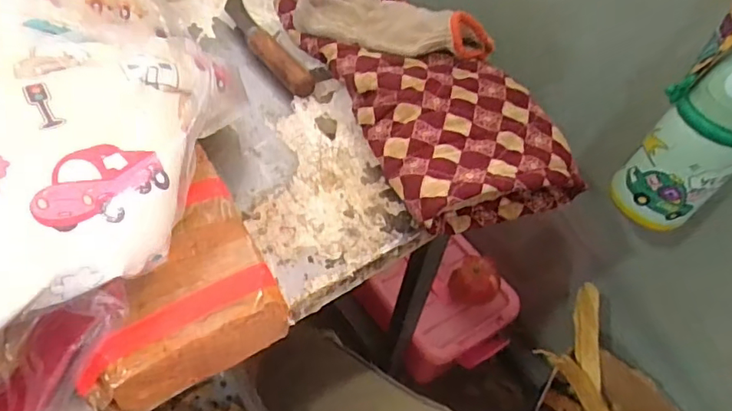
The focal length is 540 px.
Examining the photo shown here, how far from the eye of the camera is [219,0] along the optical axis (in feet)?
2.042

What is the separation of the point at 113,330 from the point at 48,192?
83 mm

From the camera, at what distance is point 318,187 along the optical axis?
0.454 metres

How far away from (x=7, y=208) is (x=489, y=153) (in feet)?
1.057

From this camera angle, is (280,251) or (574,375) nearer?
(280,251)

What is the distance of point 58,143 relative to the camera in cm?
29.2

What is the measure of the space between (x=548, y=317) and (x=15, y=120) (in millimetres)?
808

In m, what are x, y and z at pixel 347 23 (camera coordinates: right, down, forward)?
(-0.020, -0.187, 0.558)

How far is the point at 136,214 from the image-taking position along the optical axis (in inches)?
11.37

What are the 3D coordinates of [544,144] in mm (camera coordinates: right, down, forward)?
(143, -49, 451)

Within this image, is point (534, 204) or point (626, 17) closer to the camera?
point (534, 204)

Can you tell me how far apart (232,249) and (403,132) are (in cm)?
17.9

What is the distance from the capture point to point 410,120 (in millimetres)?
453

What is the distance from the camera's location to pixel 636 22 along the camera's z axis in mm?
626

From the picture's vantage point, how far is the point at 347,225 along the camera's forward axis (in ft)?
1.407

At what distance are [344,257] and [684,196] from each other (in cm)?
34.8

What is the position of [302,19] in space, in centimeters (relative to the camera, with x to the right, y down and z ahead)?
(-6.2, -18.1, 52.6)

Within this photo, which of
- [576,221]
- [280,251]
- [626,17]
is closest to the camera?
[280,251]

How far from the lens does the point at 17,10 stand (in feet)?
1.311

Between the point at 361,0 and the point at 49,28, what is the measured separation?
0.299m

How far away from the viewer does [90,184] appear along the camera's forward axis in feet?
0.926

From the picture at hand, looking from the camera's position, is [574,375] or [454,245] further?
[454,245]

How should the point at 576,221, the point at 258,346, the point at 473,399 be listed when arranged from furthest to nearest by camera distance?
1. the point at 473,399
2. the point at 576,221
3. the point at 258,346
